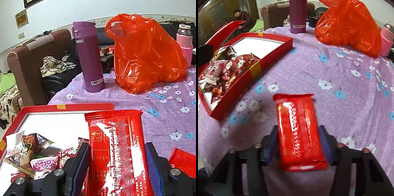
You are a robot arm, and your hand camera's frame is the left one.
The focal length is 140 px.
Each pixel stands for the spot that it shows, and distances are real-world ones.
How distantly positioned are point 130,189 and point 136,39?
0.36 meters

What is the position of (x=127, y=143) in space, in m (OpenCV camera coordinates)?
(0.025, 0.040, 0.115)

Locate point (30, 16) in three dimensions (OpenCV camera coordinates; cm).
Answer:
(-117.6, -137.9, 181.2)

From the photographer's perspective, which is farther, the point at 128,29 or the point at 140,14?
the point at 140,14

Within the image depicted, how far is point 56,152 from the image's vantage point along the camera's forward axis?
25.0cm

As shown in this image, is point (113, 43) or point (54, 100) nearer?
point (54, 100)

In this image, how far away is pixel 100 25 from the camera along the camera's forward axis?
166.5cm

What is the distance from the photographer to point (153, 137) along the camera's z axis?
248mm

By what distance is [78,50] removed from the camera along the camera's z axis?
0.38m

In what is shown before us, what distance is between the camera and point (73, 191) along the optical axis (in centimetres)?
6.4

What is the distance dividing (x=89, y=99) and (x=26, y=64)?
1.10 meters

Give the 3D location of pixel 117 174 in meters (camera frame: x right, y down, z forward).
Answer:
(0.015, 0.062, 0.099)

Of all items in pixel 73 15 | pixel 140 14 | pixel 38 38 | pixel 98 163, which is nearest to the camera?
pixel 98 163

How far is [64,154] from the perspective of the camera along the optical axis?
21.9 cm

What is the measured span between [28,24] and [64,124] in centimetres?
236.8

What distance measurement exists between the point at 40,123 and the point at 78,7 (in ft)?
6.02

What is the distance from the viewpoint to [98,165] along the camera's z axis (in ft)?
0.35

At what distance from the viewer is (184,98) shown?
327mm

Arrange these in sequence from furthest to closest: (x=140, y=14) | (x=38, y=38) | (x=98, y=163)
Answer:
(x=140, y=14) → (x=38, y=38) → (x=98, y=163)

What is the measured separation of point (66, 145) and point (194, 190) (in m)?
0.25

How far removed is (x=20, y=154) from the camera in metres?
0.20

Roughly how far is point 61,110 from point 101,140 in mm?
247

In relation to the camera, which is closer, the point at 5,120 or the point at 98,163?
the point at 98,163
